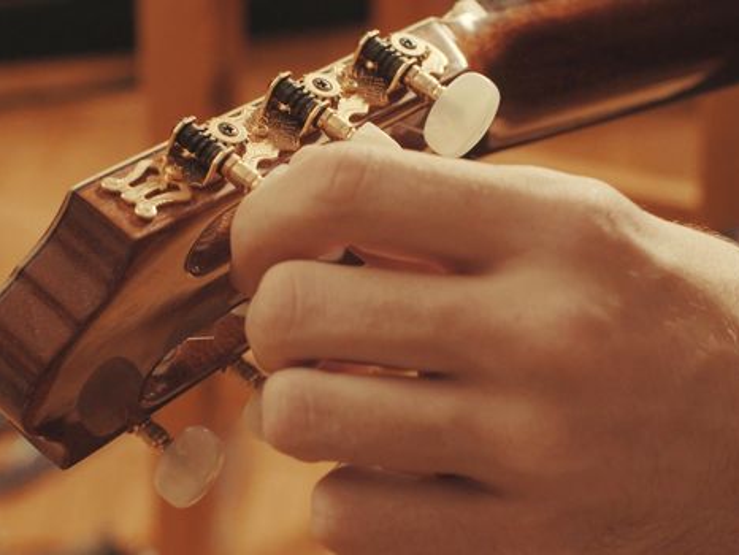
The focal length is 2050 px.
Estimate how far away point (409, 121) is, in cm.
53.0
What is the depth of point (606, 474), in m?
0.470
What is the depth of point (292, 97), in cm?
51.4
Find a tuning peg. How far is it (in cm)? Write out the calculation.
Location: (184, 462)
Edges: (153, 421), (202, 497)
Size in the image = √((202 - 153)² + (497 - 421)²) = 90 px
True size ≈ 2.3 cm
Depth = focal length × true size / size in the image = 2050 × 2.3 / 90 = 52.4 cm
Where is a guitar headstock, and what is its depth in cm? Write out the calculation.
Location: (172, 248)
Edges: (0, 405), (457, 15)
Size in the image = √((457 - 0)² + (405 - 15)²) = 601 px
True size ≈ 14.8 cm
Depth = focal length × true size / size in the image = 2050 × 14.8 / 601 = 50.5 cm
